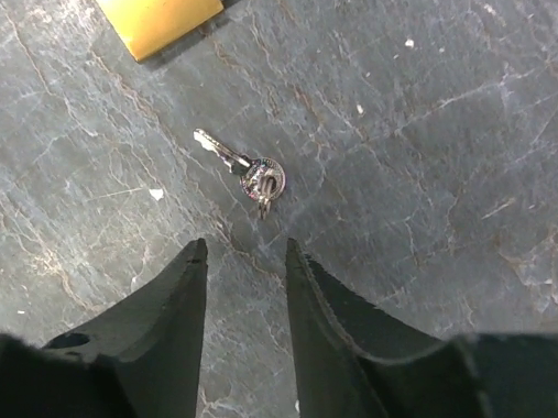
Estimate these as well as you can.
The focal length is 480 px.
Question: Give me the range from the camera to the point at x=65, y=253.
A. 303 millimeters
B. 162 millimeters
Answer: B. 162 millimeters

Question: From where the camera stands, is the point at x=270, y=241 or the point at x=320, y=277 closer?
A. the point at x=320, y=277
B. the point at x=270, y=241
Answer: A. the point at x=320, y=277

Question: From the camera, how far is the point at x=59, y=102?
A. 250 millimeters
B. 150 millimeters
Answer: B. 150 millimeters

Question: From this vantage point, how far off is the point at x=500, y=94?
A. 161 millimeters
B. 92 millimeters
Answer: A. 161 millimeters

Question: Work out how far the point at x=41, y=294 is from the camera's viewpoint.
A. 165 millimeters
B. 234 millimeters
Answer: A. 165 millimeters

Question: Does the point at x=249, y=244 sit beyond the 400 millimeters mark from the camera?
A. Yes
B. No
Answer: B. No

